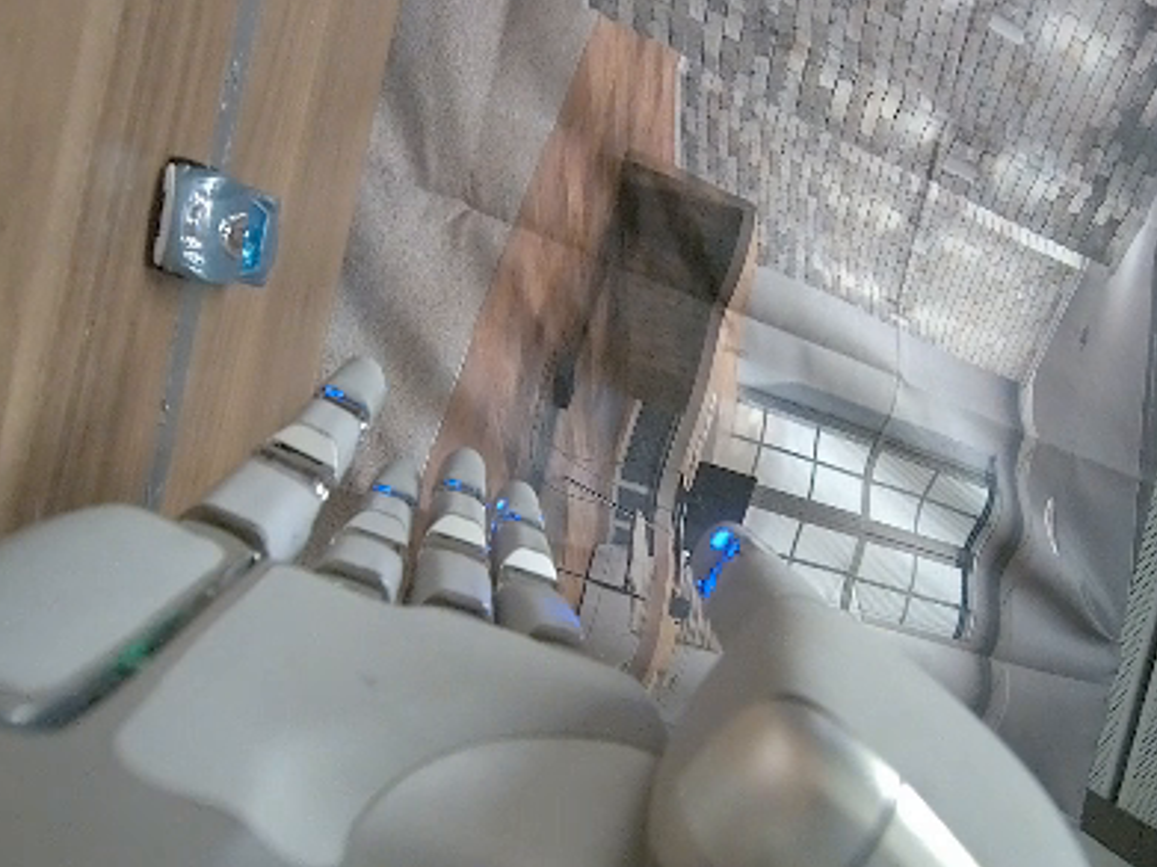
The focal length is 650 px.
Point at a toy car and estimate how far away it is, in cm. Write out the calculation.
Location: (223, 220)
Opposite edges: (205, 281), (226, 176)
Apparent size = √((226 − 205)² + (281 − 176)²) = 107 px
Real size ≈ 3.0 cm
Depth = focal length × real size ÷ apparent size = 650 × 3.0 ÷ 107 = 18.2 cm
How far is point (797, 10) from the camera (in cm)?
56.9
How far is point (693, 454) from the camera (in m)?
0.574
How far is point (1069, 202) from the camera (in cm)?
64.7
